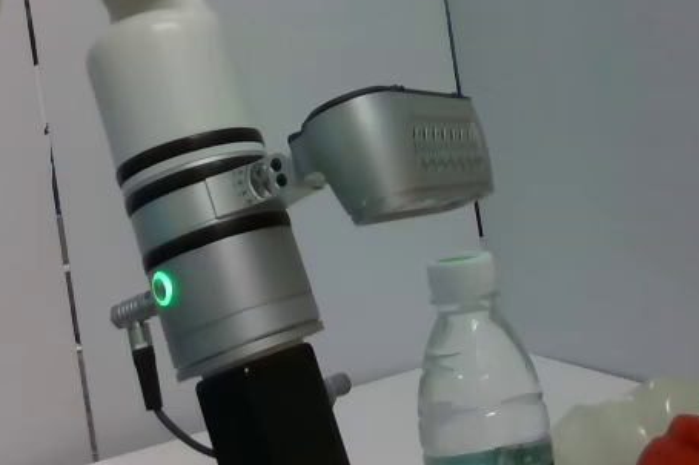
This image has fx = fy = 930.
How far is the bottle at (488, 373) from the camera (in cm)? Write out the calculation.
Physical span ≈ 5.2 cm
Edge pixels: (422, 380), (534, 369)
Span in pixels = √((534 - 422)² + (380 - 369)²) = 113 px
Depth = focal length × physical span / span in pixels = 930 × 5.2 / 113 = 42.8 cm
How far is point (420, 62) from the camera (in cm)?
96.7
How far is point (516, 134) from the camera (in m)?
0.909
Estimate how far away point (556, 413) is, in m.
0.744
